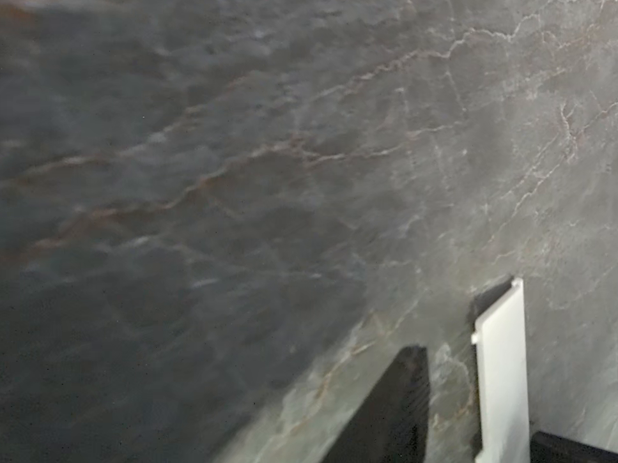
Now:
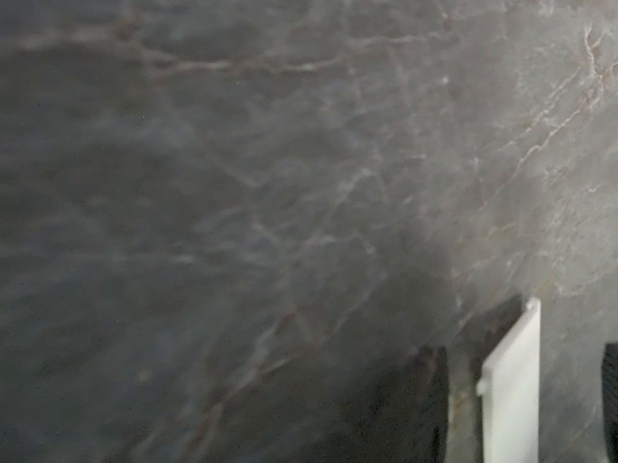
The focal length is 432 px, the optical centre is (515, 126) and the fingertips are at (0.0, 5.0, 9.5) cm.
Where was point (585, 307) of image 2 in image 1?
[571, 319]
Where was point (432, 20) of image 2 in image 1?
[456, 113]
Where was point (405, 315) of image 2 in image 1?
[439, 318]
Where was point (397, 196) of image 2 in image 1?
[435, 233]
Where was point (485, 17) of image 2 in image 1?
[490, 107]
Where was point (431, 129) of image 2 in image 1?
[456, 186]
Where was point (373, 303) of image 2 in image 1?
[419, 308]
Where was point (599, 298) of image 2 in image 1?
[583, 313]
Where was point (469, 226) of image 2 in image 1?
[482, 254]
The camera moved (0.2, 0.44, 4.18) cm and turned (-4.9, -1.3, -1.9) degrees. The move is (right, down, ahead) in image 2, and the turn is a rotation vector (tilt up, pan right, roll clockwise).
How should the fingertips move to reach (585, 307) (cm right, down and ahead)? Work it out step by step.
In image 1: (571, 319)
Lens distortion: small, but non-square pixels can throw off triangulation
Estimated depth ≈ 14.4 cm
Right of the camera ≈ 2.3 cm
Down from the camera ≈ 5.7 cm
From the fingertips = (right, down, depth) - fingertips = (2.3, 5.7, 14.4) - (0.0, 5.0, 9.5) = (2.3, 0.7, 4.9) cm
Between the fingers? no
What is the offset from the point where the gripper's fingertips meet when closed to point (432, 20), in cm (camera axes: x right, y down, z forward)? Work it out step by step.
In image 1: (456, 113)
Lens distortion: small, but non-square pixels can throw off triangulation
Estimated depth ≈ 8.4 cm
Right of the camera ≈ -1.6 cm
Down from the camera ≈ -1.9 cm
From the fingertips = (right, down, depth) - fingertips = (-1.6, -1.9, 8.4) - (0.0, 5.0, 9.5) = (-1.6, -6.9, -1.1) cm
Between the fingers? no
